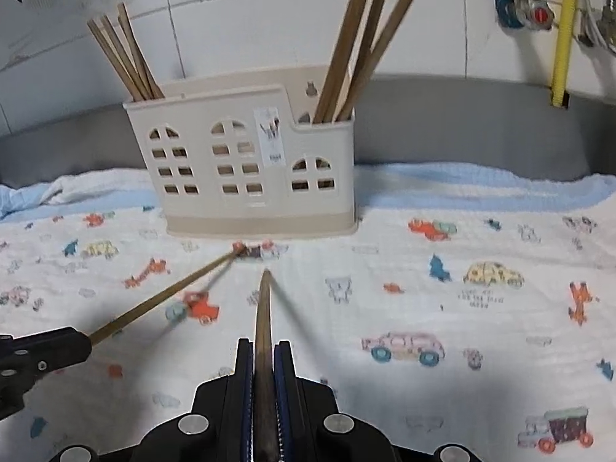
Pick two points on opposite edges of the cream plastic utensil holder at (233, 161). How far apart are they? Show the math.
Actual span ≈ 15.5 cm
Edge pixels: (235, 73), (249, 237)
Span in pixels = √((249 − 235)² + (237 − 73)²) = 165 px
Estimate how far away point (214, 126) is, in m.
0.290
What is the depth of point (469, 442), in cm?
17.4
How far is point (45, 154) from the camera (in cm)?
48.7
